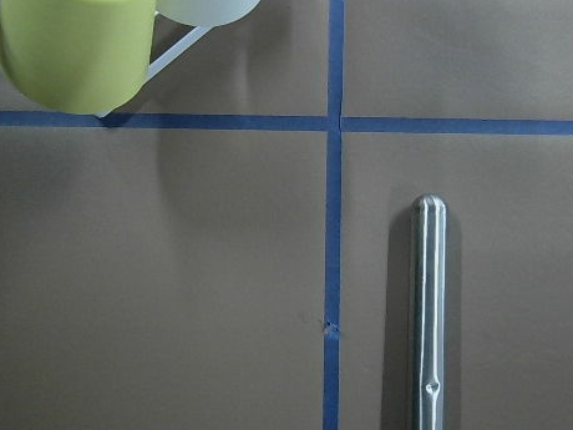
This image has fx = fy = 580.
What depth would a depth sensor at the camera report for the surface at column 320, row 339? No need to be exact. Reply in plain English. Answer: Approximately 15 inches.
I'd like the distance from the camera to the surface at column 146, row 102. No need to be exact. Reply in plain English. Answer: 15 inches, roughly.
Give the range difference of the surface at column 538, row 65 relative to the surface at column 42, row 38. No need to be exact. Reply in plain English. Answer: Close to 5 inches.
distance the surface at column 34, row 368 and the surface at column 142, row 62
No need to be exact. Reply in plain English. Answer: That's roughly 8 inches.
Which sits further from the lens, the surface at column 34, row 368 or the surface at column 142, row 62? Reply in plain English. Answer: The surface at column 34, row 368, by depth.
